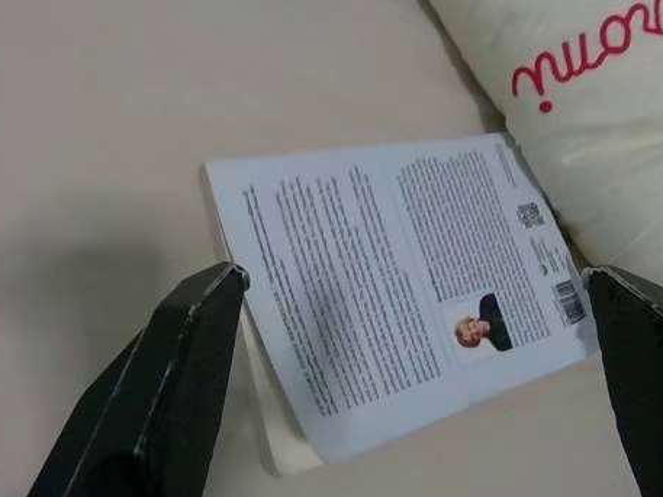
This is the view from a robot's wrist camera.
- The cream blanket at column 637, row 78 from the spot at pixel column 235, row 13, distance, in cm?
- approximately 21.9 centimeters
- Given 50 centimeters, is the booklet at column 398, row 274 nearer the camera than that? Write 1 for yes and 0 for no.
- 1
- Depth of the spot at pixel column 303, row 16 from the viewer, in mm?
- approximately 329 millimeters
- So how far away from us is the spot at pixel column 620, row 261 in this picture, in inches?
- approximately 12.6 inches
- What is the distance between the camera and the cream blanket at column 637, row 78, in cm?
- approximately 29.7 centimeters
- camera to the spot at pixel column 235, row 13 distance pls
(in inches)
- approximately 12.4 inches
